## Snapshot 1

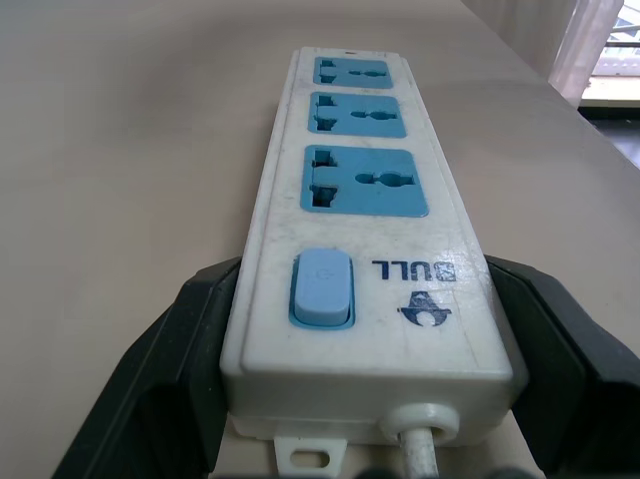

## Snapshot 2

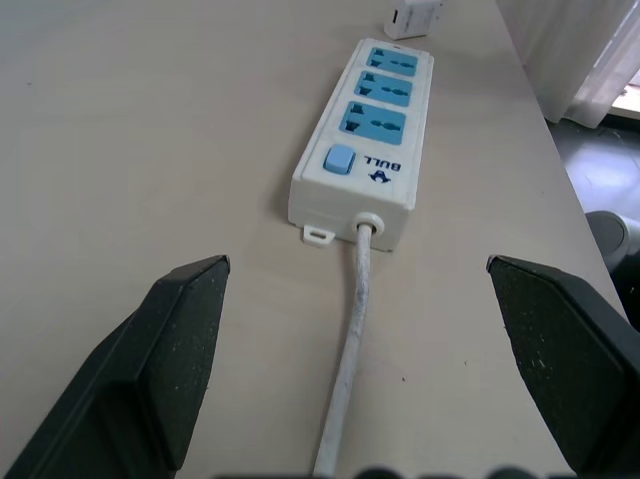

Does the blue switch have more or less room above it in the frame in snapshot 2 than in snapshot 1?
less

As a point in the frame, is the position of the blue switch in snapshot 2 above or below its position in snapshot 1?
above

